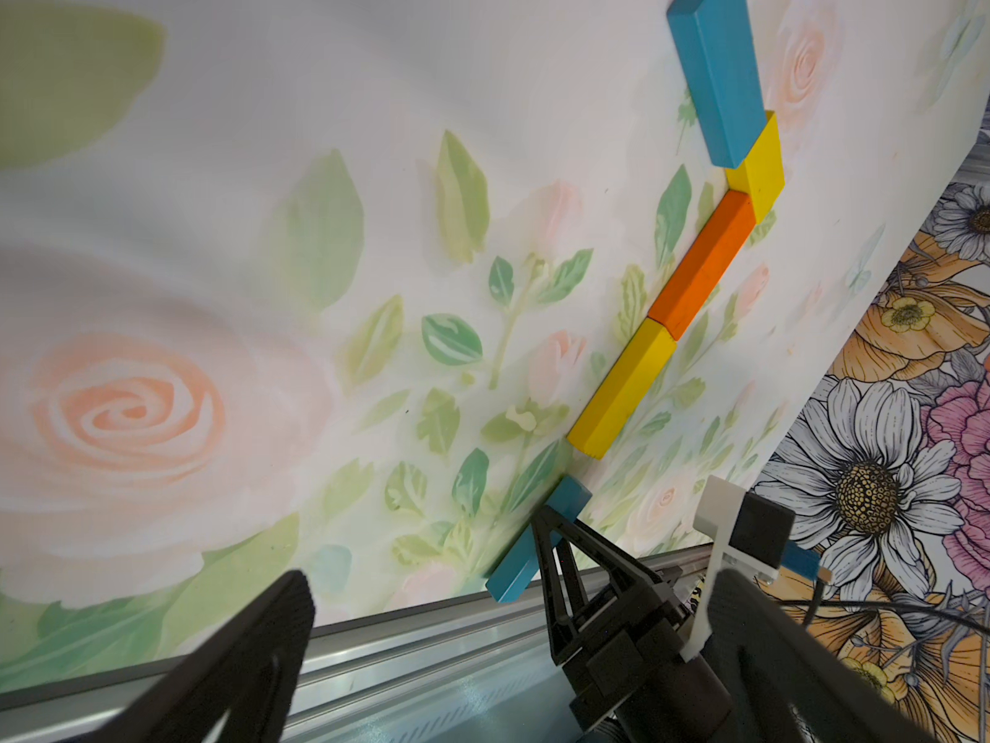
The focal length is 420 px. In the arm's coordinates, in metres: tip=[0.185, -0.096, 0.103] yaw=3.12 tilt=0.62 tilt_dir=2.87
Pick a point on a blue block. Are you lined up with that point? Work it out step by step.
Blue block: pixel (724, 37)
Where the gripper would land if lowered straight down: (374, 374)
Offset right in the image ≈ 0.171 m
Offset up in the image ≈ 0.100 m
Image right, in the arm's axes = (cos(yaw), sin(yaw)) = (cos(3.12), sin(3.12)) = (-1.000, 0.022)
Image up, in the arm's axes = (-sin(yaw), cos(yaw)) = (-0.022, -1.000)
Move = offset right × image right + offset up × image up = 0.171 × (-1.000, 0.022) + 0.100 × (-0.022, -1.000) = (-0.173, -0.096) m
Target = tip + move = (0.185, -0.096) + (-0.173, -0.096) = (0.012, -0.192) m
Distance to move = √((-0.173)² + (-0.096)²) = 0.198 m
Lined up (within 0.02 m)? 0.198 ≥ 0.02, so no
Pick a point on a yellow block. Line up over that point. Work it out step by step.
Yellow block: pixel (634, 373)
Where the gripper would land if lowered straight down: (374, 374)
Offset right in the image ≈ 0.145 m
Offset up in the image ≈ -0.055 m
Image right, in the arm's axes = (cos(yaw), sin(yaw)) = (cos(3.12), sin(3.12)) = (-1.000, 0.022)
Image up, in the arm's axes = (-sin(yaw), cos(yaw)) = (-0.022, -1.000)
Move = offset right × image right + offset up × image up = 0.145 × (-1.000, 0.022) + (-0.055) × (-0.022, -1.000) = (-0.144, 0.058) m
Target = tip + move = (0.185, -0.096) + (-0.144, 0.058) = (0.041, -0.038) m
Distance to move = √((-0.144)² + 0.058²) = 0.155 m
Lined up before moving (within 0.02 m)? 0.155 ≥ 0.02, so no
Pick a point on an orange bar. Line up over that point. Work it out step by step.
Orange bar: pixel (729, 228)
Where the gripper would land if lowered straight down: (374, 374)
Offset right in the image ≈ 0.217 m
Offset up in the image ≈ 0.014 m
Image right, in the arm's axes = (cos(yaw), sin(yaw)) = (cos(3.12), sin(3.12)) = (-1.000, 0.022)
Image up, in the arm's axes = (-sin(yaw), cos(yaw)) = (-0.022, -1.000)
Move = offset right × image right + offset up × image up = 0.217 × (-1.000, 0.022) + 0.014 × (-0.022, -1.000) = (-0.217, -0.009) m
Target = tip + move = (0.185, -0.096) + (-0.217, -0.009) = (-0.032, -0.105) m
Distance to move = √((-0.217)² + (-0.009)²) = 0.217 m
Lined up before moving (within 0.02 m)? 0.217 ≥ 0.02, so no
